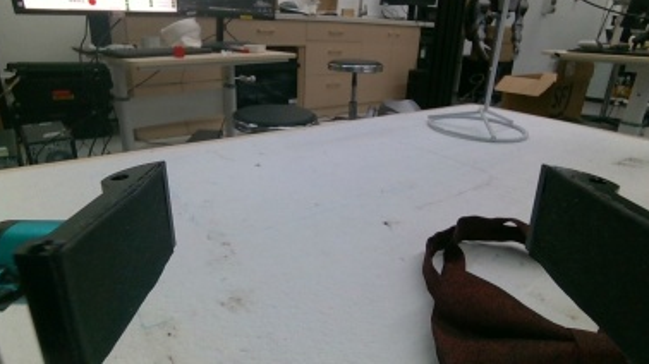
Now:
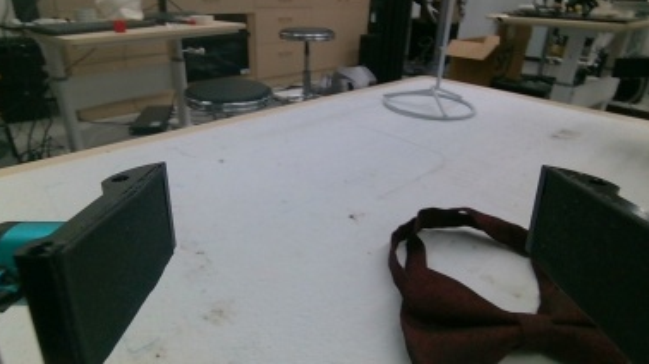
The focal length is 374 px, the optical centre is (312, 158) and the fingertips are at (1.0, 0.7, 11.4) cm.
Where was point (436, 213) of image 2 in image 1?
[479, 223]
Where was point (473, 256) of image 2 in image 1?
[520, 272]
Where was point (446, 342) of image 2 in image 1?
[483, 351]
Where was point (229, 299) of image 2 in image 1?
[248, 289]
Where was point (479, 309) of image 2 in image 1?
[525, 319]
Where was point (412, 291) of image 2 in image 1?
[447, 293]
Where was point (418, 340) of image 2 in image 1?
[450, 346]
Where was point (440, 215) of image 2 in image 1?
[483, 225]
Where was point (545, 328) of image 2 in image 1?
[607, 348]
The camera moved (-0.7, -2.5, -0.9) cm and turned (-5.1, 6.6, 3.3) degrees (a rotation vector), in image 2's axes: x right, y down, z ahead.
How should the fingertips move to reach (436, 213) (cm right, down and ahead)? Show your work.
Match in image 1: (479, 223)
Lens distortion: small
With the camera's turn undone = (479, 223) rotated by (5.1, -6.6, -3.3) degrees = (431, 179)
Parallax in y = 179 - 213 = -34 px
Pixels from centre = 179 - 158 = 21 px
Depth = (focal length · move down - pixels from centre · move ahead) / parallax = (374 · (-2.5) - 21 · (-0.9)) / (-34) = (-935 - (-18.9)) / (-34) = -916.1 / (-34) = 26.9 cm
Right of the camera = (x - centre x) · depth / focal length = (436 - 312) · 26.9 / 374 = 8.9 cm
Down from the camera = (y - centre y) · depth / focal length = (213 - 158) · 26.9 / 374 = 4.0 cm
From the fingertips = (right, down, depth) - fingertips = (8.9, 4.0, 26.9) - (1.0, 0.7, 11.4) = (7.9, 3.3, 15.5) cm
Between the fingers? no
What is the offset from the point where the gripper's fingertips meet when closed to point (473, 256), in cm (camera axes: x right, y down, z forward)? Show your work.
Match in image 1: (520, 272)
Lens distortion: small
With the camera's turn undone = (520, 272) rotated by (5.1, -6.6, -3.3) degrees = (468, 221)
Parallax in y = 221 - 256 = -35 px
Pixels from centre = 221 - 158 = 63 px
Depth = (focal length · move down - pixels from centre · move ahead) / parallax = (374 · (-2.5) - 63 · (-0.9)) / (-35) = (-935 - (-56.7)) / (-35) = -878.3 / (-35) = 25.1 cm
Right of the camera = (x - centre x) · depth / focal length = (473 - 312) · 25.1 / 374 = 10.8 cm
Down from the camera = (y - centre y) · depth / focal length = (256 - 158) · 25.1 / 374 = 6.6 cm
From the fingertips = (right, down, depth) - fingertips = (10.8, 6.6, 25.1) - (1.0, 0.7, 11.4) = (9.8, 5.9, 13.7) cm
Between the fingers? no
